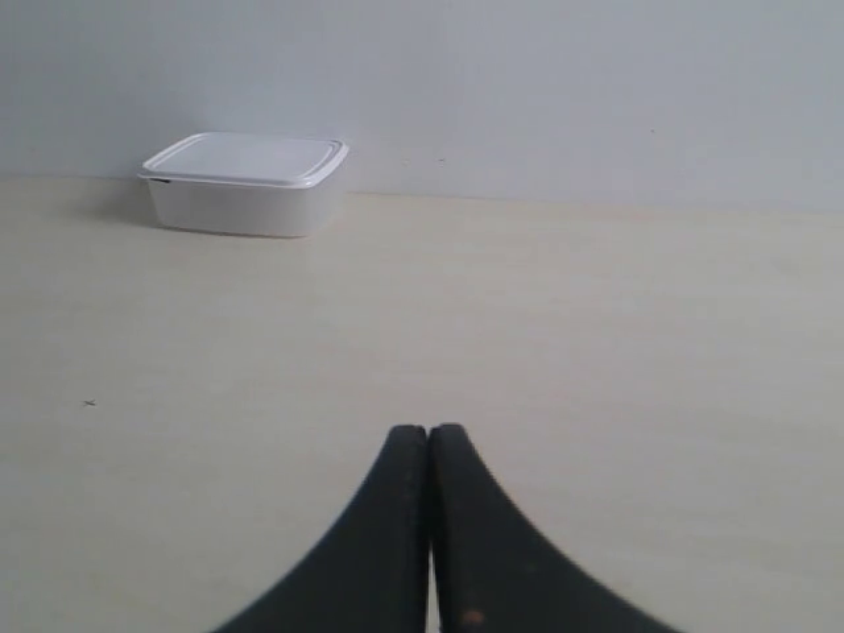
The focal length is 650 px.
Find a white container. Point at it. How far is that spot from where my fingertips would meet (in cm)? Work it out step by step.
Where the fingertips would meet: pixel (428, 474), depth ~ 12.0 cm
White container: pixel (218, 183), depth ~ 60.2 cm
Ahead = object depth - fingertip depth = 60.2 - 12.0 = 48.2 cm
Right of the fingertips ~ -18.8 cm
Down from the fingertips ~ -13.4 cm
Total distance = sqrt(ahead**2 + right**2 + down**2) = sqrt(48.2**2 + (-18.8)**2 + (-13.4)**2) = 53.4 cm
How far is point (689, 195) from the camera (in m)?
0.68
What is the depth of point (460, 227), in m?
0.64
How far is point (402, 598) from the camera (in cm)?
6.6
